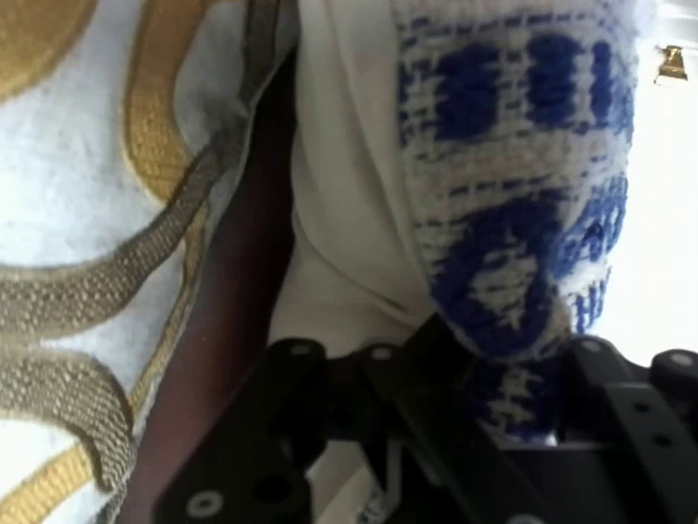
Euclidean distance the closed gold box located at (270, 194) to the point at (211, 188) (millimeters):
Not in frame
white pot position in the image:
White pot not found
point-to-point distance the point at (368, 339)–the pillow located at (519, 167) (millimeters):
63
